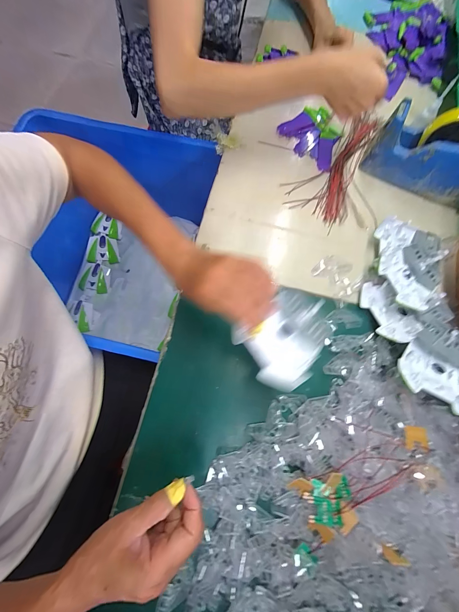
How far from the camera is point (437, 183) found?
1.405 feet

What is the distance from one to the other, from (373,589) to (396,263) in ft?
1.37

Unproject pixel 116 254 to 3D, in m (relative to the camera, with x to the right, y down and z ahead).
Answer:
(-0.373, -0.170, 0.830)

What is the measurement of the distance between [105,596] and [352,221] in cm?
54.4

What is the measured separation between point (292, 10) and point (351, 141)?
0.40 m

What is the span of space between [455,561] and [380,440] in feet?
0.48

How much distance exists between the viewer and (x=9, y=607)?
0.747ft

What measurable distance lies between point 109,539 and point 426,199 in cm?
64.7

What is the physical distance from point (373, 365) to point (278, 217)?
283 mm

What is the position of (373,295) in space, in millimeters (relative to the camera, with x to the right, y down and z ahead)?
(226, -16, 397)

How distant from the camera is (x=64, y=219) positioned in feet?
2.56

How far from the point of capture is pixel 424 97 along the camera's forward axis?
0.54 m

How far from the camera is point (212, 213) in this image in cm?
44.1

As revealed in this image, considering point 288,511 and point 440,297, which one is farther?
point 440,297

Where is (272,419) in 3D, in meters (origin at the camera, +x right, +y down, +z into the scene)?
(0.059, 0.156, 0.346)

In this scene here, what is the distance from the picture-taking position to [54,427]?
373 mm

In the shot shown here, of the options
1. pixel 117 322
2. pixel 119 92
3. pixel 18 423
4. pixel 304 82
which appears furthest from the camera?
pixel 119 92

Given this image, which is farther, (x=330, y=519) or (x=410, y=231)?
(x=410, y=231)

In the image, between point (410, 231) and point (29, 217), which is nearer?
point (29, 217)

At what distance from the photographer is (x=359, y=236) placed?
43.2 cm

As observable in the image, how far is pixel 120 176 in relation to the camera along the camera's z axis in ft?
1.08

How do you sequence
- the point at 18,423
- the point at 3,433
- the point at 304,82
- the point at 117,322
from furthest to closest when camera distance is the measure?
the point at 117,322
the point at 304,82
the point at 18,423
the point at 3,433

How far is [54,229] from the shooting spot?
775 mm
